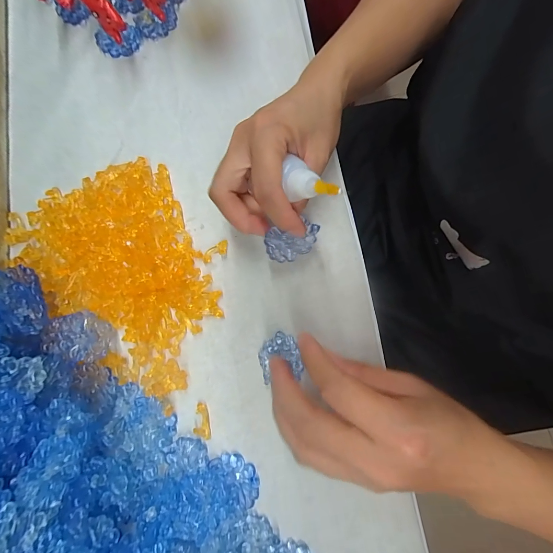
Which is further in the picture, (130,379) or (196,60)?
(196,60)

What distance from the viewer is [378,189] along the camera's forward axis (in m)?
0.33

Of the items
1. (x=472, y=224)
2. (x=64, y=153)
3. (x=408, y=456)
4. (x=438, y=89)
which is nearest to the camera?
(x=408, y=456)

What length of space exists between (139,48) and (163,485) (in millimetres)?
346

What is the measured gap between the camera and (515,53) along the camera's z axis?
17.5cm

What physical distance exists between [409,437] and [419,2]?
0.29m

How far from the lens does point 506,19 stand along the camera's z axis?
7.27 inches

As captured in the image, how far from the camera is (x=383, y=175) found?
0.32 metres

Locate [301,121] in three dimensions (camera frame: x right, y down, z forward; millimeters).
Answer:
(15, -94, 180)

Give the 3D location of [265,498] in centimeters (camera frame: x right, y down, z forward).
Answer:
(-0.8, 15.0, 20.3)

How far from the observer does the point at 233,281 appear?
0.23 m

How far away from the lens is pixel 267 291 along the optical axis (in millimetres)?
227

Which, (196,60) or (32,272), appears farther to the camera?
(196,60)

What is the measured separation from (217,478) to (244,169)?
0.666ft

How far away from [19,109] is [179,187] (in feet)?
0.51

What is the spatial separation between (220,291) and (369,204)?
0.22 meters

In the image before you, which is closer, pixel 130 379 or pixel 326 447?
pixel 326 447

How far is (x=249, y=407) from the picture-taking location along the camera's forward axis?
212mm

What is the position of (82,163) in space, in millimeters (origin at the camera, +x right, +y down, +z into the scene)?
(-163, -95, 251)

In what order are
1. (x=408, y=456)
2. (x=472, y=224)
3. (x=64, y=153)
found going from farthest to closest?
1. (x=64, y=153)
2. (x=472, y=224)
3. (x=408, y=456)

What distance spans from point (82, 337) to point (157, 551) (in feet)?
0.47

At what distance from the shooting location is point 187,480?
0.20 metres

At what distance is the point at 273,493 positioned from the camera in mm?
204
